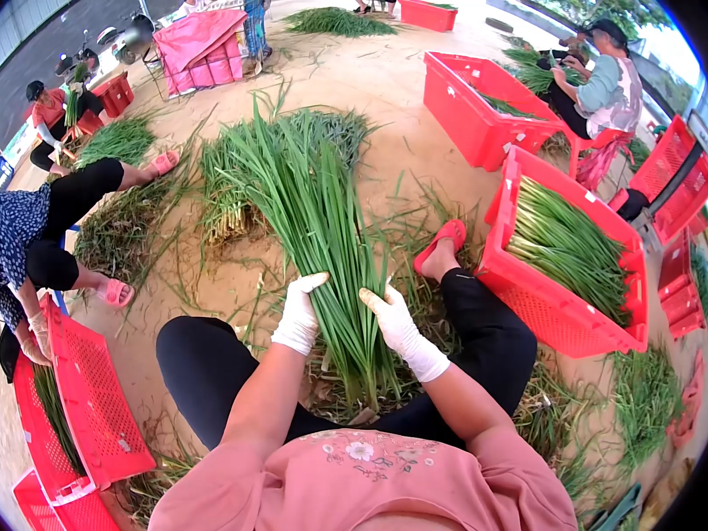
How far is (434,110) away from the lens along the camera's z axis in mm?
1137

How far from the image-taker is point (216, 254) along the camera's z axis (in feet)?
2.688

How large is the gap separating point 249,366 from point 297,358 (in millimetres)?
78

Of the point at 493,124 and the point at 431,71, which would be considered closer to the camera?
the point at 493,124

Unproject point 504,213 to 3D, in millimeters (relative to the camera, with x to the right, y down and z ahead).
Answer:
(343, -117, 542)

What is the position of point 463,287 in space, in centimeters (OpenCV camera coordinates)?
(25.7, 5.2, 60.1)

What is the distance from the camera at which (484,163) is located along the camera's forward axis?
0.988m

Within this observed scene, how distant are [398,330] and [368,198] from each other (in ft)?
2.075

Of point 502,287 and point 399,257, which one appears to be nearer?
point 502,287

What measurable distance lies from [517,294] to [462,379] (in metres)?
0.364

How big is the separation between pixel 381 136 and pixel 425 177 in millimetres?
283

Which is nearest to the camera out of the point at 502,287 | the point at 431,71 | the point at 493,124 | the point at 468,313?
the point at 468,313

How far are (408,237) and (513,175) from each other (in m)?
0.394

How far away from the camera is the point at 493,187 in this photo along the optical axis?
999mm

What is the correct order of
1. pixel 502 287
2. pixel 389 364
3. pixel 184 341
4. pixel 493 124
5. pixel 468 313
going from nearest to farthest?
pixel 184 341 < pixel 389 364 < pixel 468 313 < pixel 502 287 < pixel 493 124

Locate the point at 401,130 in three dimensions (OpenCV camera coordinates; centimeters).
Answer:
(22.1, -60.0, 109.5)

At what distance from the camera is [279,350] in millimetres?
379

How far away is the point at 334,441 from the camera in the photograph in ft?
0.860

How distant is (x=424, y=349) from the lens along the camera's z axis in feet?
1.251

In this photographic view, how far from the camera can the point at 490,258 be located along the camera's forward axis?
540 mm

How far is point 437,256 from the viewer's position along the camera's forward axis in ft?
2.479

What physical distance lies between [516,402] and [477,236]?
0.608 meters

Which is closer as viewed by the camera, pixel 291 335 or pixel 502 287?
pixel 291 335
